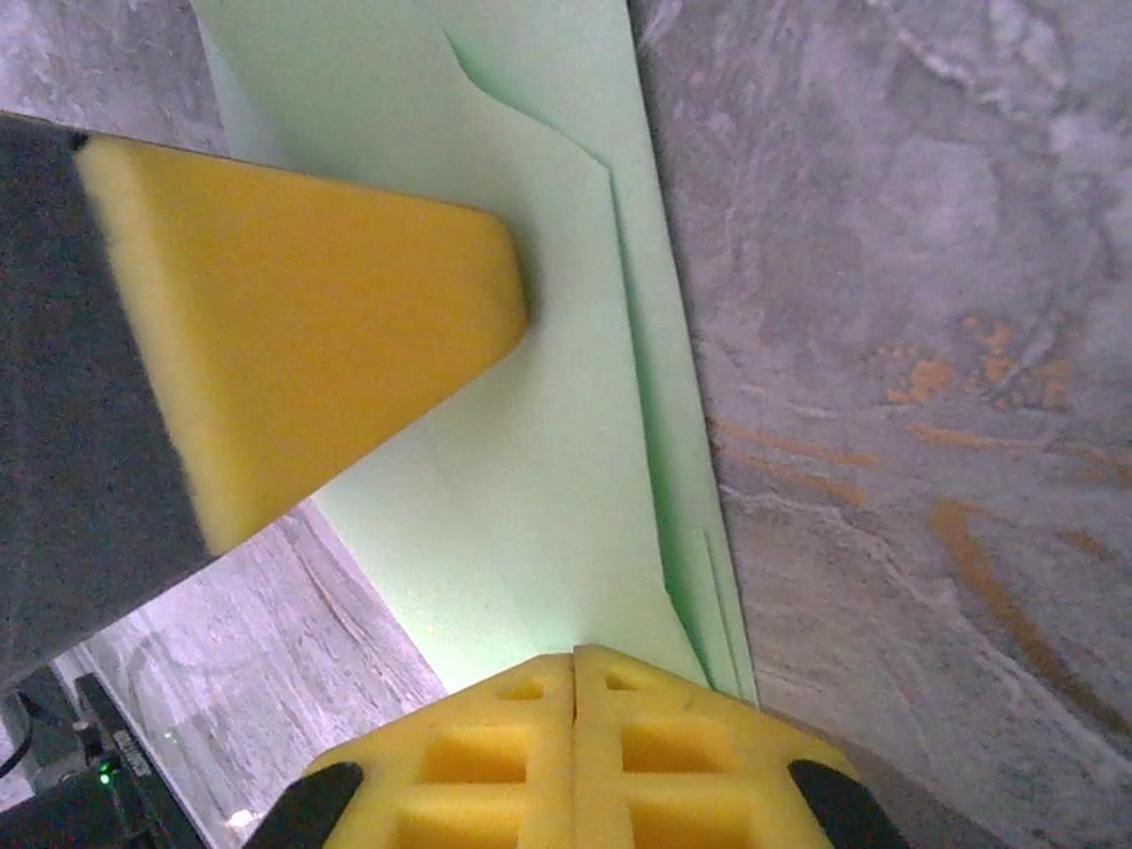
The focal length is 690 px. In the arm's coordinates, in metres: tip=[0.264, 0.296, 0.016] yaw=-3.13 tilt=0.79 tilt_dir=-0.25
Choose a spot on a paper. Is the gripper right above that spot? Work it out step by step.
Paper: pixel (549, 460)
Where the gripper would land: (589, 678)
Error right in the image: about -0.005 m
Error up in the image: about 0.031 m
Image right, in the arm's axes = (cos(yaw), sin(yaw)) = (cos(-3.13), sin(-3.13)) = (-1.000, -0.012)
Image up, in the arm's axes = (-sin(yaw), cos(yaw)) = (0.012, -1.000)
Move = error right * image right + error up * image up = -0.005 * (-1.000, -0.012) + 0.031 * (0.012, -1.000) = (0.005, -0.031) m
Target = tip + move = (0.264, 0.296) + (0.005, -0.031) = (0.269, 0.265) m
Distance to move = sqrt(0.005^2 + (-0.031)^2) = 0.031 m
Lined up (within 0.02 m)? 0.031 >= 0.02, so no
